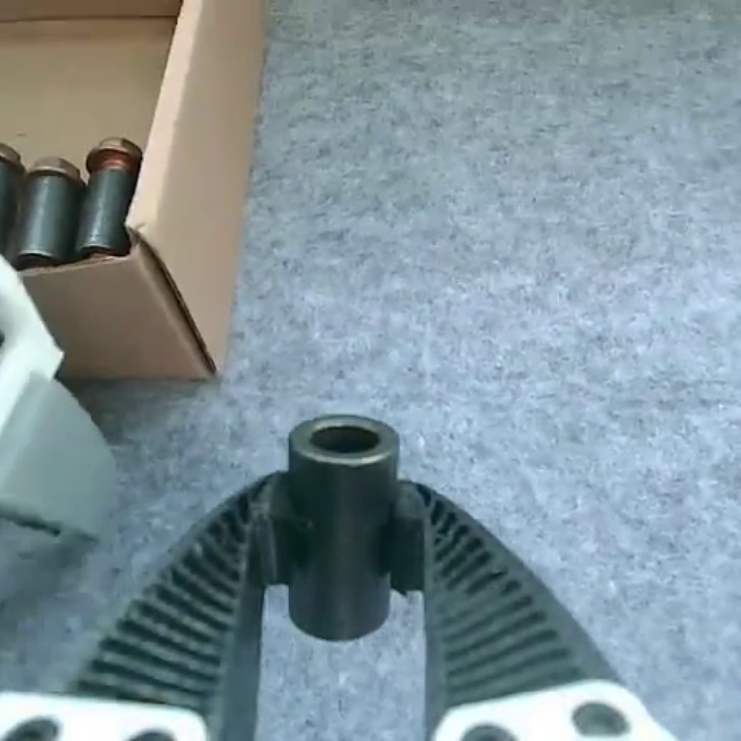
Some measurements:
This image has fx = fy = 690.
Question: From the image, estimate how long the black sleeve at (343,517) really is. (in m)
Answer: 0.040

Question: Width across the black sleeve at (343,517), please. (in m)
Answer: 0.018

